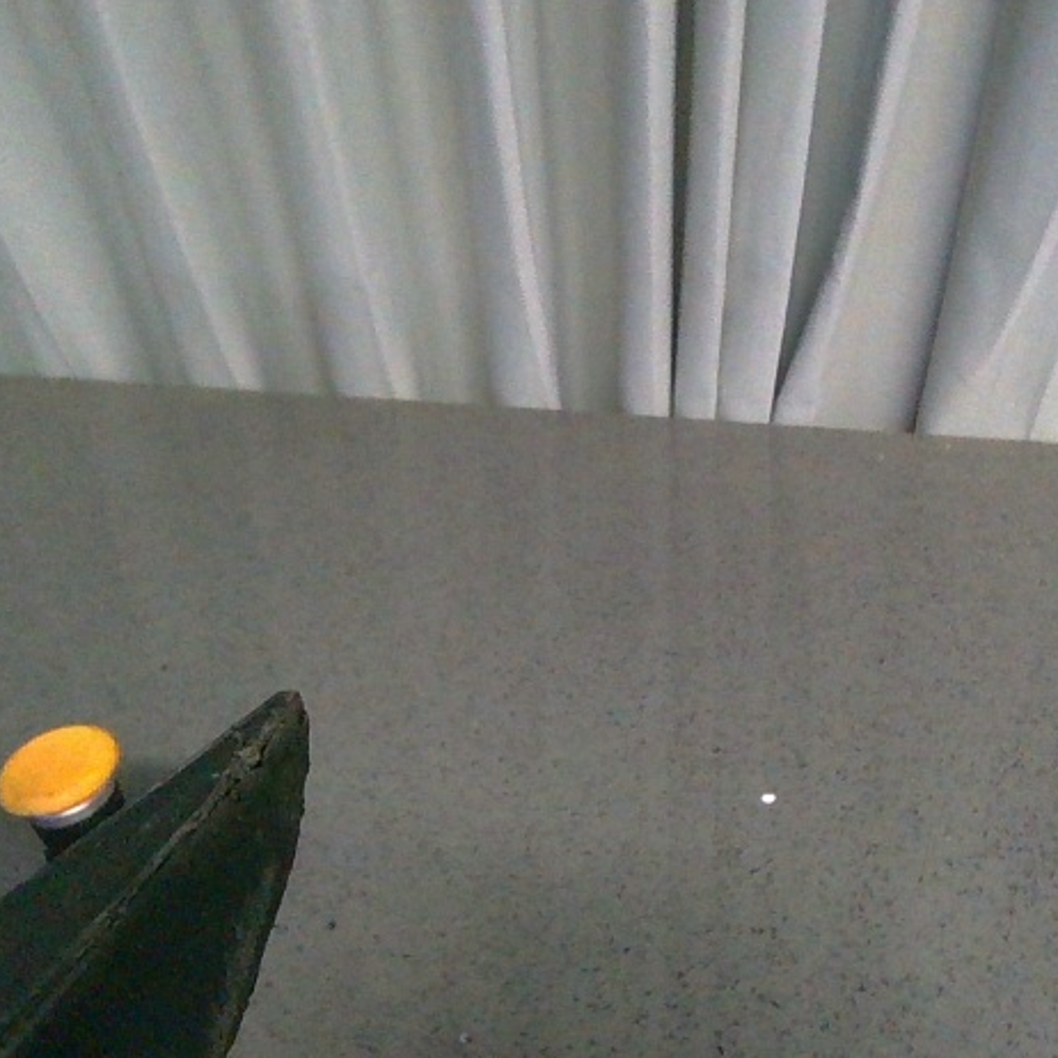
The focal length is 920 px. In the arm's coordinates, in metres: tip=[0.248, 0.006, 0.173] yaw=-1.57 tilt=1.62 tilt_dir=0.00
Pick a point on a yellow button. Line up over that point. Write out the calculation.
Yellow button: at (65, 766)
Going straight down, the gripper lands: below the image
Gap right in the image ≈ -0.202 m
Gap up in the image ≈ 0.160 m
Image right, in the arm's axes = (cos(yaw), sin(yaw)) = (cos(-1.57), sin(-1.57)) = (0.001, -1.000)
Image up, in the arm's axes = (-sin(yaw), cos(yaw)) = (1.000, 0.001)
Move = gap right × image right + gap up × image up = -0.202 × (0.001, -1.000) + 0.160 × (1.000, 0.001) = (0.160, 0.202) m
Goal = tip + move = (0.248, 0.006) + (0.160, 0.202) = (0.408, 0.208) m
Distance to move = √(0.160² + 0.202²) = 0.258 m
Lined up before the move (within 0.02 m)? 0.258 ≥ 0.02, so no
